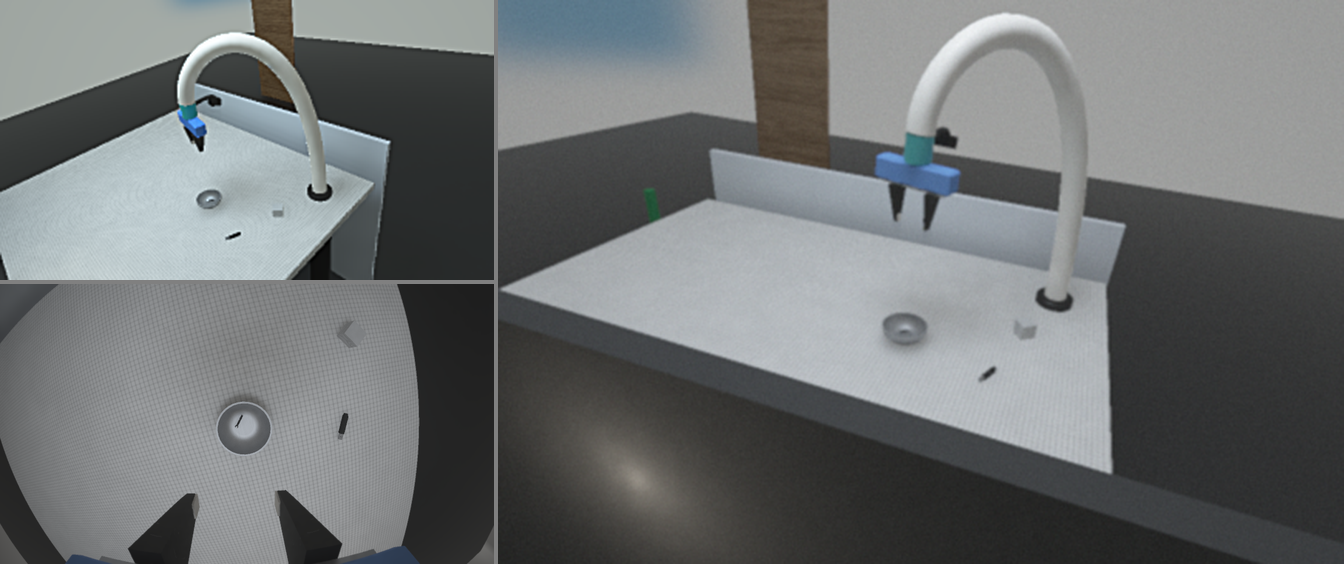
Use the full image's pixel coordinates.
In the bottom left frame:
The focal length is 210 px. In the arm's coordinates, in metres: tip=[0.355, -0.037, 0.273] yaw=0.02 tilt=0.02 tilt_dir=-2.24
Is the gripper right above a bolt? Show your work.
Bolt: pixel (239, 422)
Where the gripper would land: (239, 422)
Error right in the picture ≈ -0.001 m
Error up in the picture ≈ 0.000 m
Picture right, in the arm's axes = (cos(yaw), sin(yaw)) = (cos(0.02), sin(0.02)) = (1.000, 0.020)
Picture up, in the arm's axes = (-sin(yaw), cos(yaw)) = (-0.020, 1.000)
Move = error right · picture right + error up · picture up = -0.001 · (1.000, 0.020) + 0.000 · (-0.020, 1.000) = (-0.001, 0.000) m
New position = tip + move = (0.355, -0.037) + (-0.001, 0.000) = (0.354, -0.037) m
Length of the move = √((-0.001)² + 0.000²) = 0.001 m
Lined up (within 0.02 m)? 0.001 < 0.02, so yes
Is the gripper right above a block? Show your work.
Block: pixel (352, 334)
Where the gripper would land: (239, 422)
Error right in the picture ≈ 0.201 m
Error up in the picture ≈ 0.156 m
Picture right, in the arm's axes = (cos(yaw), sin(yaw)) = (cos(0.02), sin(0.02)) = (1.000, 0.020)
Picture up, in the arm's axes = (-sin(yaw), cos(yaw)) = (-0.020, 1.000)
Move = error right · picture right + error up · picture up = 0.201 · (1.000, 0.020) + 0.156 · (-0.020, 1.000) = (0.198, 0.160) m
New position = tip + move = (0.355, -0.037) + (0.198, 0.160) = (0.553, 0.123) m
Length of the move = √(0.198² + 0.160²) = 0.255 m
Lined up (within 0.02 m)? 0.255 ≥ 0.02, so no
